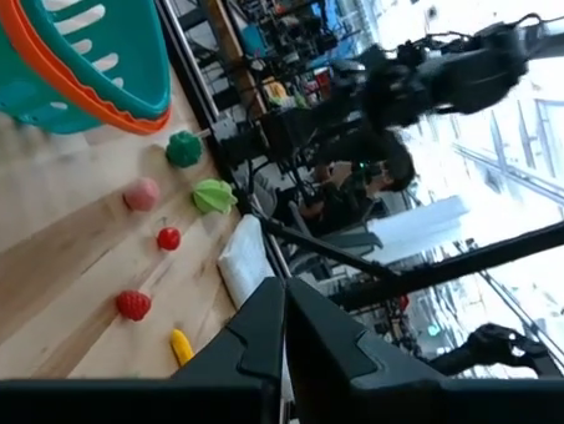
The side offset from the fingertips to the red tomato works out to 10.1 cm left.
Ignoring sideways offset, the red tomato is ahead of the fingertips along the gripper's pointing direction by 30.5 cm.
